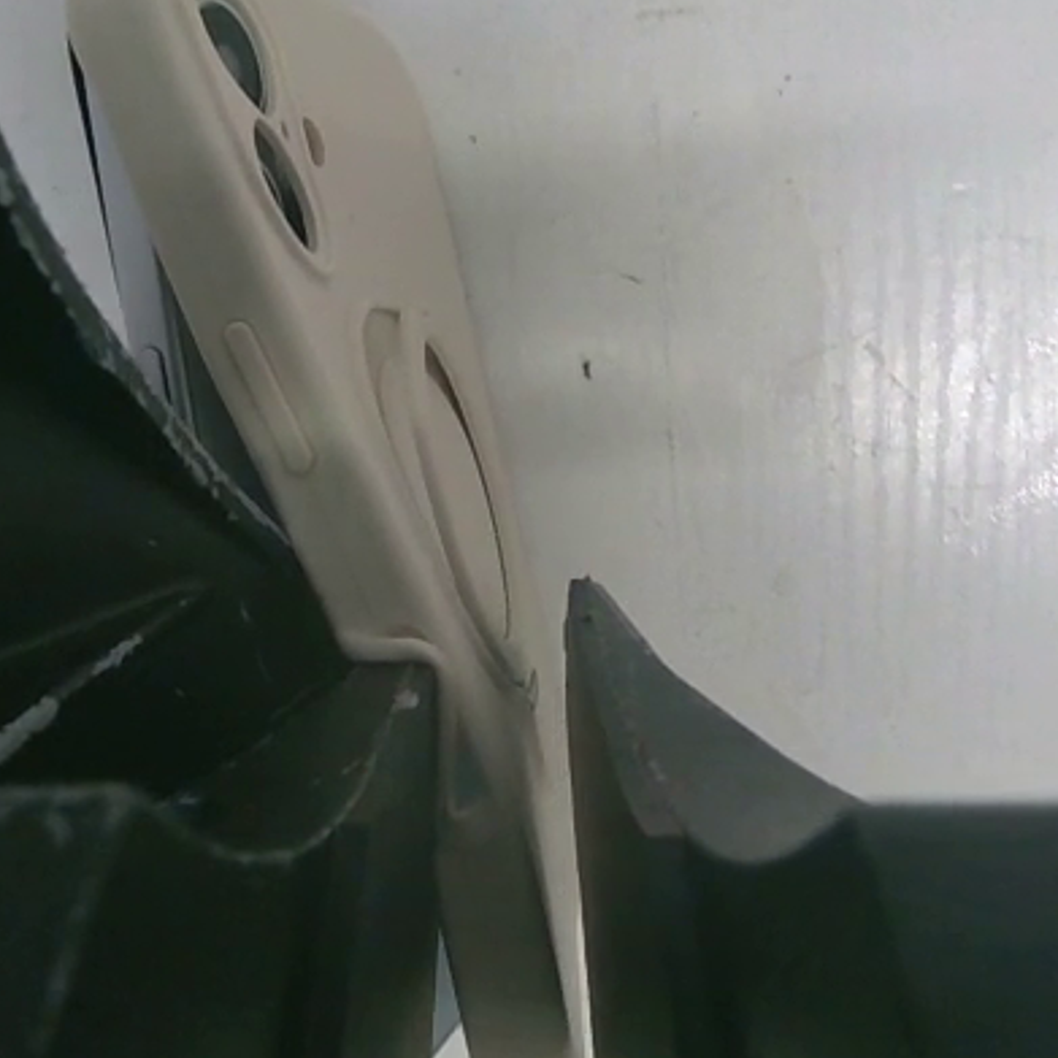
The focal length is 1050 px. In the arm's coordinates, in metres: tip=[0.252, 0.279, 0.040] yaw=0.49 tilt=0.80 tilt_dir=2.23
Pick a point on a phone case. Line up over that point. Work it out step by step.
Phone case: at (363, 401)
Where the gripper would land: (552, 545)
Gap right in the picture ≈ -0.011 m
Gap up in the picture ≈ 0.028 m
Picture right, in the arm's axes = (cos(yaw), sin(yaw)) = (cos(0.49), sin(0.49)) = (0.882, 0.471)
Picture up, in the arm's axes = (-sin(yaw), cos(yaw)) = (-0.471, 0.882)
Move = gap right × picture right + gap up × picture up = -0.011 × (0.882, 0.471) + 0.028 × (-0.471, 0.882) = (-0.023, 0.020) m
Target = tip + move = (0.252, 0.279) + (-0.023, 0.020) = (0.229, 0.299) m
Length of the move = √((-0.023)² + 0.020²) = 0.030 m
Lined up before the move (within 0.02 m)? 0.030 ≥ 0.02, so no
